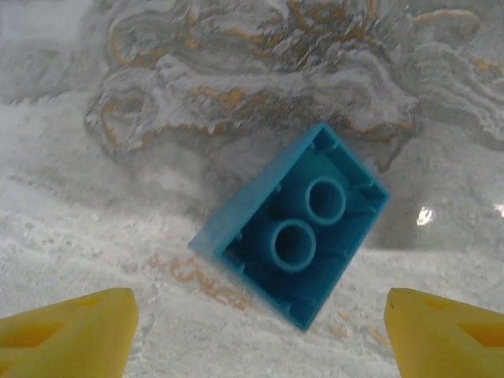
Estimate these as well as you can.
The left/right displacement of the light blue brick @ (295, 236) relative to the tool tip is 10 mm right.
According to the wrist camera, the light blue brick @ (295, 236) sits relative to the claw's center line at 23 mm up.
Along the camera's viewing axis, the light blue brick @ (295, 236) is 86 mm out.
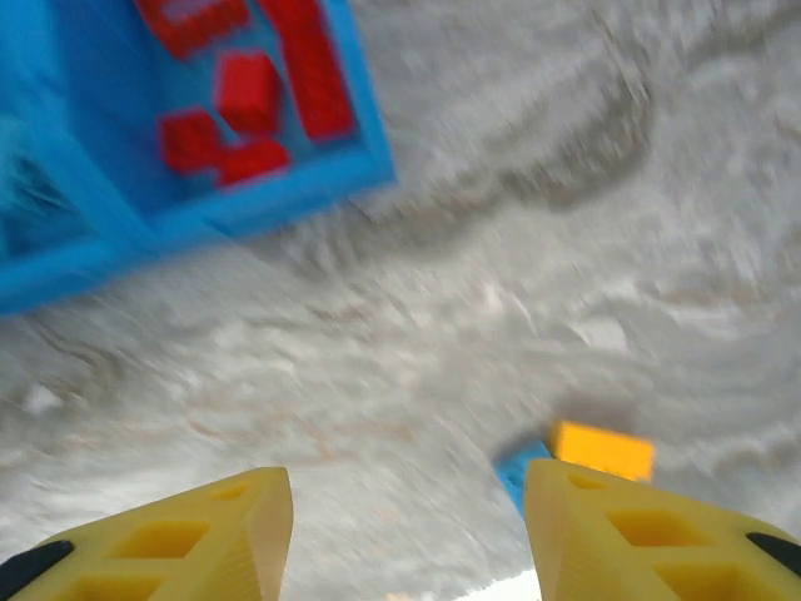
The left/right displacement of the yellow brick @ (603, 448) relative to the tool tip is 106 mm right.
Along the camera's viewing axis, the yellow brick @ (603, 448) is 257 mm out.
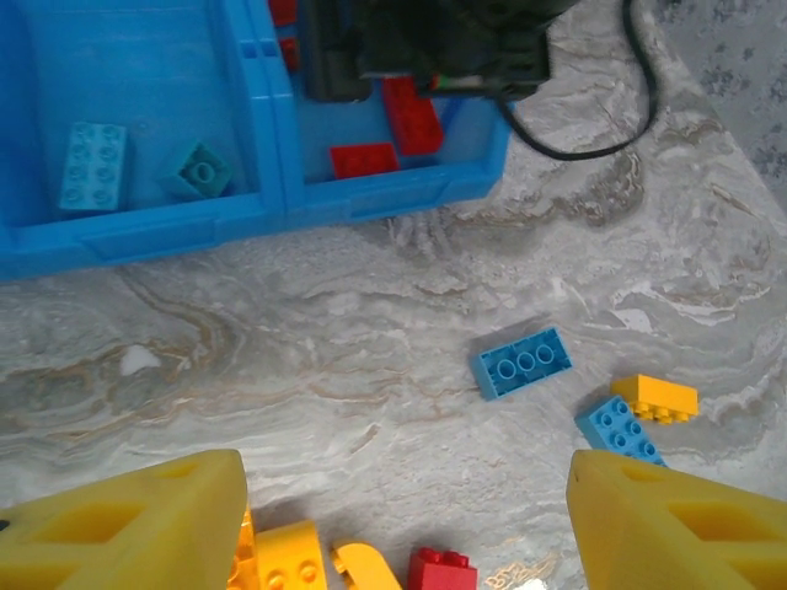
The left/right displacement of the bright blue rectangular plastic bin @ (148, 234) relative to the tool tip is 146 mm left.
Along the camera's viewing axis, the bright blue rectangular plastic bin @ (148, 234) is 272 mm out.
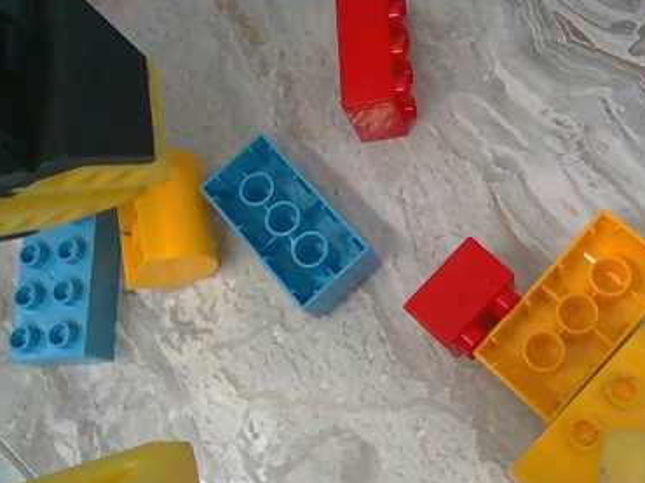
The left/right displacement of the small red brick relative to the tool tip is 22 mm right.
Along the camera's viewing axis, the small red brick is 213 mm out.
